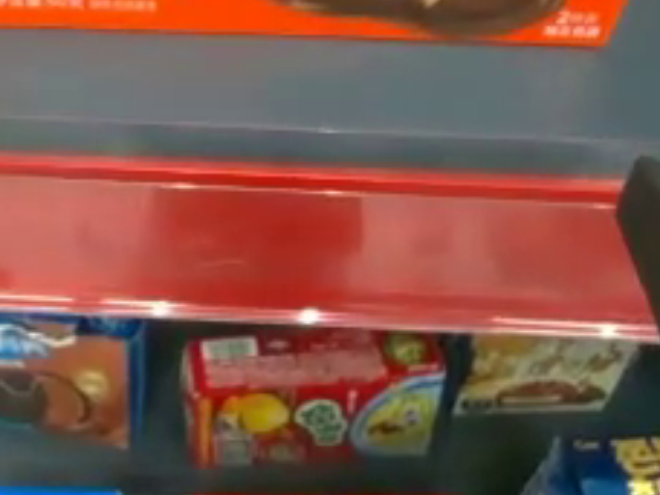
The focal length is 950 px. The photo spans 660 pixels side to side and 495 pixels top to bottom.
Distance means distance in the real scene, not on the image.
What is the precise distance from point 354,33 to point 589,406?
1.493 feet

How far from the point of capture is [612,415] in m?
0.645

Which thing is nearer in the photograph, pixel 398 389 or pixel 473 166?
pixel 473 166

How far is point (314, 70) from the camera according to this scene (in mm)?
241

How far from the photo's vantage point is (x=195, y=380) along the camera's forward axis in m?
0.547

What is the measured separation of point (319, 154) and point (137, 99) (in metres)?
0.046

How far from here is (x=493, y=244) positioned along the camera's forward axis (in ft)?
0.779

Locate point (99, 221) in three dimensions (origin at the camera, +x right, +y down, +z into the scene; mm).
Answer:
(-56, -6, 224)

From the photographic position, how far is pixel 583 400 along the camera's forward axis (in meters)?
0.640

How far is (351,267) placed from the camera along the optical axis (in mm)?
237

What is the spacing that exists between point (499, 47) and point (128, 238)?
4.28 inches

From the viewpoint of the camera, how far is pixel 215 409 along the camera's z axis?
556mm

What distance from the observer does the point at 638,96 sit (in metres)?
0.250

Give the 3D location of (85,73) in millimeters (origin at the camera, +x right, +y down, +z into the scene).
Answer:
(-61, -44, 230)

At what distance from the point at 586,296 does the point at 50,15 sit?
153 mm

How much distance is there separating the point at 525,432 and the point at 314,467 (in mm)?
139

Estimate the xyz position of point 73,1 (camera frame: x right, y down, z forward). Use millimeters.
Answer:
(-65, -63, 234)

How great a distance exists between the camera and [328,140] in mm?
230

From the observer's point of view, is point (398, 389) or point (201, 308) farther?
point (398, 389)

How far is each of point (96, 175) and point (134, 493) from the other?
402 mm
